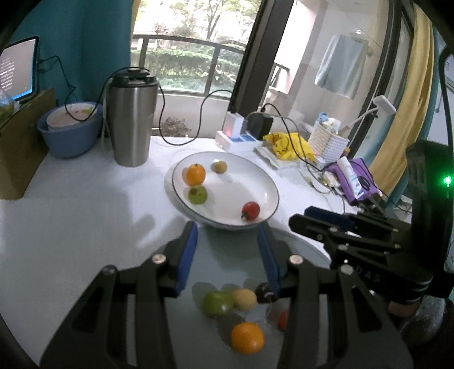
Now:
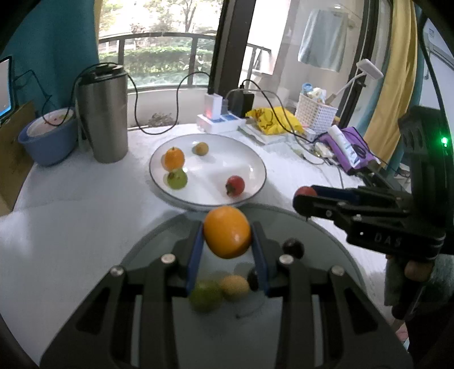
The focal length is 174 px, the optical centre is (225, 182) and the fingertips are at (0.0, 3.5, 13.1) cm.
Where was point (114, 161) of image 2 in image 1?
[134, 166]
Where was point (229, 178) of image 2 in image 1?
[246, 203]
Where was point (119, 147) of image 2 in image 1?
[141, 154]
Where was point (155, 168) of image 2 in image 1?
[177, 181]
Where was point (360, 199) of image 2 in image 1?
[355, 225]
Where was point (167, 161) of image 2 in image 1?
[189, 177]
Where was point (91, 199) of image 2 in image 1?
[110, 201]
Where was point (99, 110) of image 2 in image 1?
[127, 116]
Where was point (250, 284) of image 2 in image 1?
[257, 297]
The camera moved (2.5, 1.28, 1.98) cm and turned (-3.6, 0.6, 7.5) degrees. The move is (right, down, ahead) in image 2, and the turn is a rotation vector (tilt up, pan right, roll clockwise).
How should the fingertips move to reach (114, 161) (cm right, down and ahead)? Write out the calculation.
Same point in image 1: (134, 166)
Lens distortion: too large to triangulate
Estimated depth ≈ 26.6 cm
Right of the camera ≈ -20.0 cm
Down from the camera ≈ -3.8 cm
From the fingertips = (right, down, depth) − fingertips = (-20.0, -3.8, 26.6) − (0.0, 3.5, 13.1) = (-20.0, -7.3, 13.5) cm
If I closed now, would that point be between the fingertips? no
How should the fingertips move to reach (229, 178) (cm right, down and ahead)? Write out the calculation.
Same point in image 1: (246, 203)
Lens distortion: small
Corrected for the turn = (246, 203) rotated by (3.6, -0.6, -7.5) degrees = (246, 189)
Shift in x = 246 − 229 = 17 px
Pixels from centre = 246 − 225 = 21 px
Depth = (focal length × move right − pixels from centre × move ahead) ÷ shift = (174 × 2.5 − 21 × 1.98) ÷ 17 = (435 − 41.58) ÷ 17 = 393.42 ÷ 17 = 23.1 cm
Right of the camera = (x − centre x) × depth ÷ focal length = (229 − 225) × 23.1 ÷ 174 = 0.5 cm
Down from the camera = (y − centre y) × depth ÷ focal length = (178 − 182) × 23.1 ÷ 174 = -0.5 cm
From the fingertips = (right, down, depth) − fingertips = (0.5, -0.5, 23.1) − (0.0, 3.5, 13.1) = (0.5, -4.0, 10.0) cm
If I closed now, would that point be between the fingertips? no
